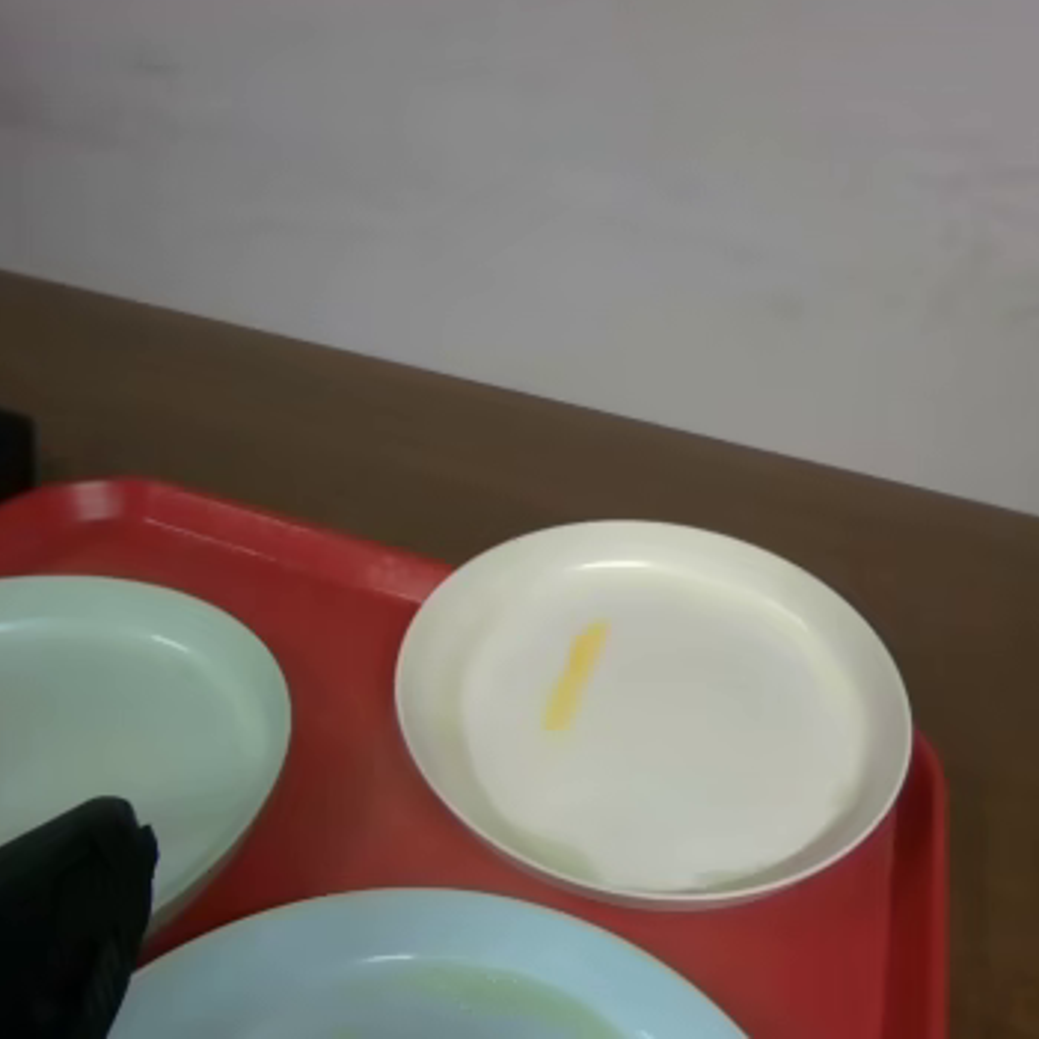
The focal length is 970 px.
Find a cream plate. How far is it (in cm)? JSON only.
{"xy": [657, 699], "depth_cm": 37.6}
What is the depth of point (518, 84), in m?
0.582
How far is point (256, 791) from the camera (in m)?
0.314
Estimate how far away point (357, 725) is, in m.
0.356
